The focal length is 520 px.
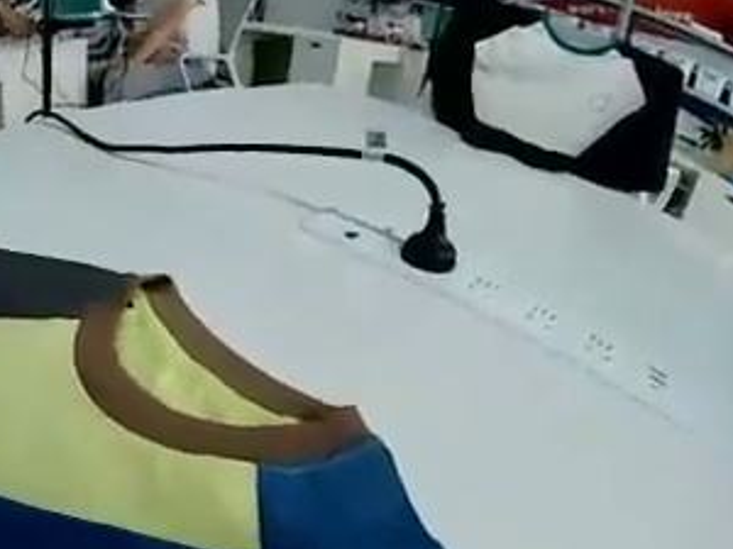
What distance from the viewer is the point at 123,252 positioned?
0.925 ft

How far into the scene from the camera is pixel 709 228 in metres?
2.15

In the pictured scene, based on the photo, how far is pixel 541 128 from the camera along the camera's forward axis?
2.801ft

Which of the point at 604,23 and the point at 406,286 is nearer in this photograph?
the point at 406,286

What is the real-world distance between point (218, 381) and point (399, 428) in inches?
2.99

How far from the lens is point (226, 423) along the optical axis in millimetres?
177

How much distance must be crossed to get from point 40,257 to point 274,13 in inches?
253.72

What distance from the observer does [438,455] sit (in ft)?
0.63

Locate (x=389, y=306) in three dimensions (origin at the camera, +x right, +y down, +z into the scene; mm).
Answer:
(13, 17, 283)

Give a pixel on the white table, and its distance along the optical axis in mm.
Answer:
[616, 513], 180 mm

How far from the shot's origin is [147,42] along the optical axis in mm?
1860

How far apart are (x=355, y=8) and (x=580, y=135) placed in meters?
5.40

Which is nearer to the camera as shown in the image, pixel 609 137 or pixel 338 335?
pixel 338 335

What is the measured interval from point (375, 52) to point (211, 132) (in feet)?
10.63

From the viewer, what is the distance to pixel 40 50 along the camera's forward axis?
1.58 metres

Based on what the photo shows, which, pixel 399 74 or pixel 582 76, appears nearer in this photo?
pixel 582 76

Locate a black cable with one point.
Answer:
[250, 150]

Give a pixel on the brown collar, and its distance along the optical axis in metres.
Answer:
(182,396), 0.186 metres

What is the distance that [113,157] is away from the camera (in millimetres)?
434

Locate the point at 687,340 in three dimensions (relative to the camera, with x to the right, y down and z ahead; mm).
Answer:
(251, 39, 343)
